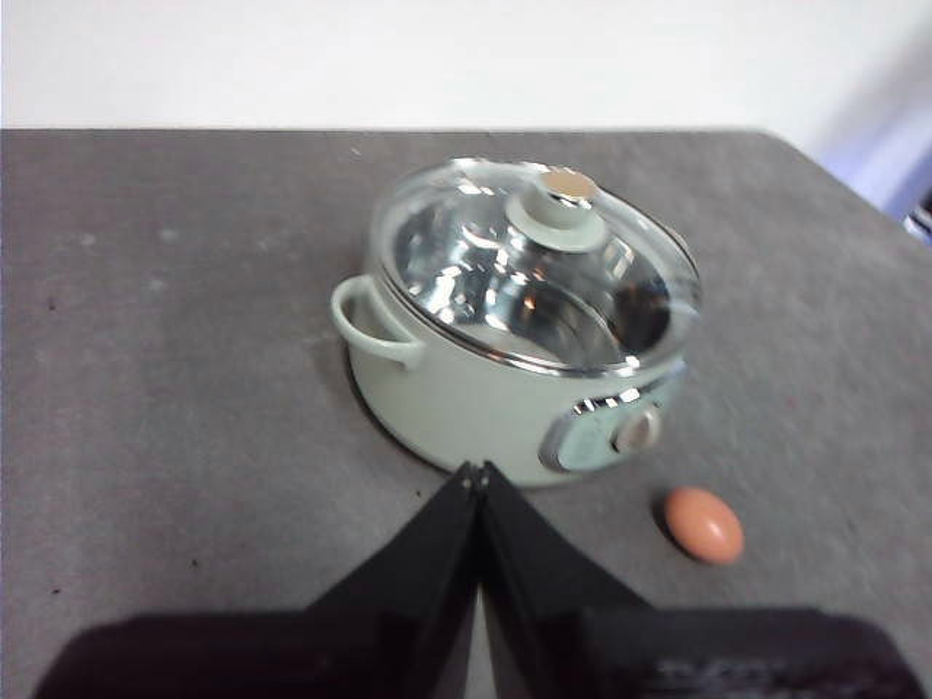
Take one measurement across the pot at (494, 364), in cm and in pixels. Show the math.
True span ≈ 21.4 cm
Edges: (366, 267), (676, 381)
Apparent span = √((676 - 366)² + (381 - 267)²) = 330 px
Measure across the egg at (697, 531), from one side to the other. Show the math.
True span ≈ 4.5 cm
Edges: (682, 547), (725, 503)
Apparent span = √((725 - 682)² + (547 - 503)²) = 62 px
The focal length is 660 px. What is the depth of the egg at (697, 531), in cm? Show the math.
Depth = focal length · true span / apparent span = 660 · 4.5 / 62 = 47.9 cm
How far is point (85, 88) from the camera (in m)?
0.68
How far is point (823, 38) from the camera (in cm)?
105.6
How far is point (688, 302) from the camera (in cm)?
47.6
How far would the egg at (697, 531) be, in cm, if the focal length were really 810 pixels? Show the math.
Depth = focal length · true span / apparent span = 810 · 4.5 / 62 = 58.8 cm
